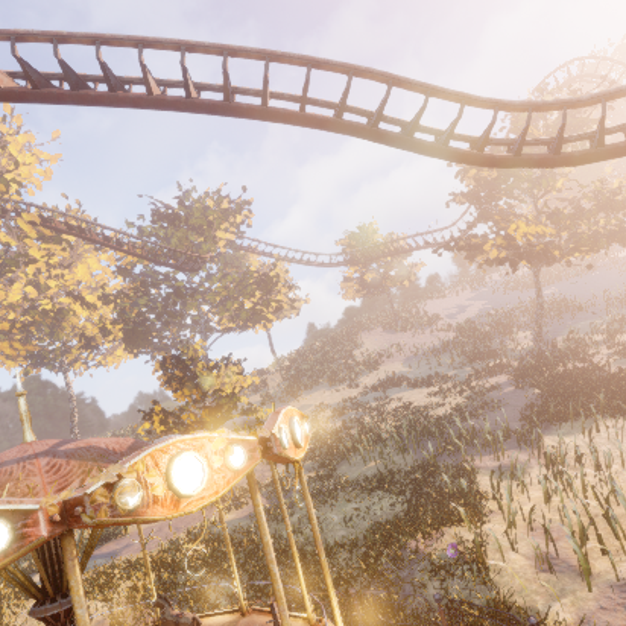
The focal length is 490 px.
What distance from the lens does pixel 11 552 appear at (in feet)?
10.8

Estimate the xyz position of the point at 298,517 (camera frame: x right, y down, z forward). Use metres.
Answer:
(-0.53, 7.33, 17.09)

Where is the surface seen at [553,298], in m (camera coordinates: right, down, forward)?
(21.91, -1.21, 45.53)

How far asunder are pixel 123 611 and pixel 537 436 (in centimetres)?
1622

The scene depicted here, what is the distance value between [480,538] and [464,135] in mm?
10435

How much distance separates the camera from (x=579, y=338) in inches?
1302

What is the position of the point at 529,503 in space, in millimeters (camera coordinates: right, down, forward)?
(6308, 5601, 14285)

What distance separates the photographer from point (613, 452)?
17917 mm

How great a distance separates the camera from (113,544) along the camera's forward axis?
19.9 metres

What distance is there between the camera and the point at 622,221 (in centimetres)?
2820

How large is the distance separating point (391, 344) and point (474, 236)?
836 inches

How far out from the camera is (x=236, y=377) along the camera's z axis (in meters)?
22.0

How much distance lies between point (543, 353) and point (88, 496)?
33960 mm

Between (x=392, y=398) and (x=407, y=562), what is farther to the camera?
(x=392, y=398)

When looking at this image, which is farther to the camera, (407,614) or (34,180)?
(34,180)

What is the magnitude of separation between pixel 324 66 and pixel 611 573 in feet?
40.3

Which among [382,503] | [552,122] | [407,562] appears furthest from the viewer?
[552,122]

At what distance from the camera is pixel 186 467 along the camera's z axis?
13.7 ft

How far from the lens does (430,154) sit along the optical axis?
1235cm

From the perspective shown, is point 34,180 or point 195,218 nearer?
point 195,218

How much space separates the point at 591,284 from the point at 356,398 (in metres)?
28.8

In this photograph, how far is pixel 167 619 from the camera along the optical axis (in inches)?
348

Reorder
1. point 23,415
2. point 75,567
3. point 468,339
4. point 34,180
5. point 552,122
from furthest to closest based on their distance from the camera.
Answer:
1. point 34,180
2. point 468,339
3. point 552,122
4. point 23,415
5. point 75,567
